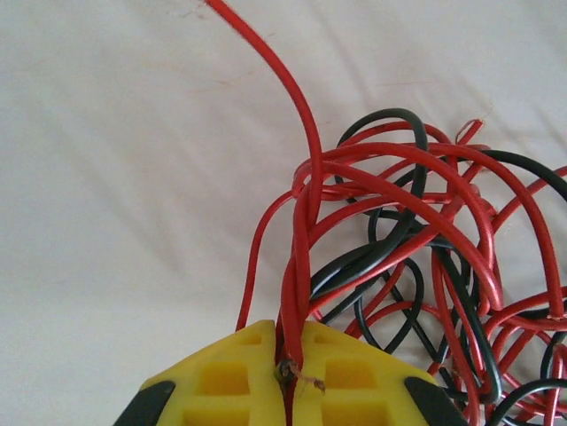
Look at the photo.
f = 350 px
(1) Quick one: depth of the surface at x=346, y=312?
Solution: 151mm
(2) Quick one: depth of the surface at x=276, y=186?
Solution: 157mm
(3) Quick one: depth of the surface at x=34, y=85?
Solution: 165mm
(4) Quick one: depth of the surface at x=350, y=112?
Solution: 158mm
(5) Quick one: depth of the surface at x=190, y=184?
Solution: 159mm
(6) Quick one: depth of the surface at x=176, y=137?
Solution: 161mm
